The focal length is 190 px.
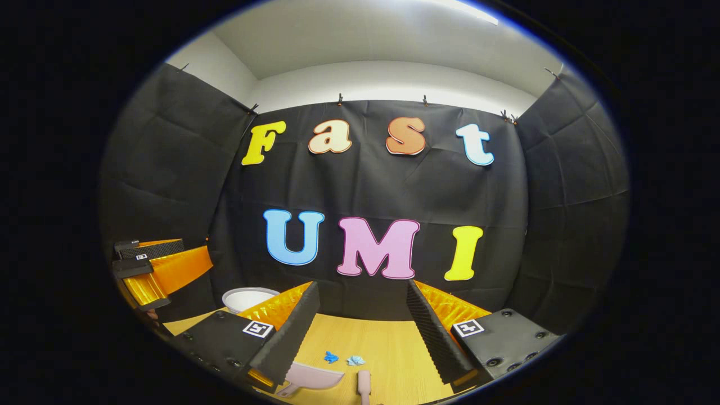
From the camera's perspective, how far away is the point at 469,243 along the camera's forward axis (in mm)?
699

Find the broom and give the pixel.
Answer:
(364, 384)

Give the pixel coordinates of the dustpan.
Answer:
(313, 377)
